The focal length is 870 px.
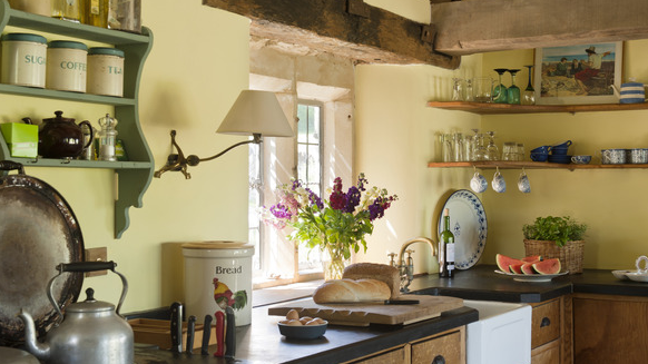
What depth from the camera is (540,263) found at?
165 inches

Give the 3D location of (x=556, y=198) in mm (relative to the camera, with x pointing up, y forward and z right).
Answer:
(-96, 4965, 1339)

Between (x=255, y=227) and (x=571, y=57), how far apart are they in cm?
215

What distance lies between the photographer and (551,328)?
3970 mm

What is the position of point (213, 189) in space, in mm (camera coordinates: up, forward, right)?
(-27, 3028, -386)

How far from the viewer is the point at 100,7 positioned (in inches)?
96.2

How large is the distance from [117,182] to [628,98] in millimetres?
2992

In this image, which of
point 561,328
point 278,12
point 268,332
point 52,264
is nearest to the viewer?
point 52,264

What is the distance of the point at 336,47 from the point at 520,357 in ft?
5.00

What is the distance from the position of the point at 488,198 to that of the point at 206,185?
2.55 metres

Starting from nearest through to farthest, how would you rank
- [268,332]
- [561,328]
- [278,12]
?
[268,332] < [278,12] < [561,328]

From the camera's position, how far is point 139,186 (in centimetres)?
259

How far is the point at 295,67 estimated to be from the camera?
3925mm

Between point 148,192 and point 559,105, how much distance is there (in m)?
2.82

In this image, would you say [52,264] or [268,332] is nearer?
[52,264]

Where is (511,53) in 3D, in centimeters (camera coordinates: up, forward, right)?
(75, 503, 109)

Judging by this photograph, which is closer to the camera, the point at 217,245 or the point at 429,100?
the point at 217,245

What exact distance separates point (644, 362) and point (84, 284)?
107 inches

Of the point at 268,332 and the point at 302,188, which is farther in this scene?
the point at 302,188

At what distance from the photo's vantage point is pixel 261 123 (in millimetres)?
2803

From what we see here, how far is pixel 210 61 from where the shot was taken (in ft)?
9.94

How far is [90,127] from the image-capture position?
242cm

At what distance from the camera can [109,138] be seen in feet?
8.20
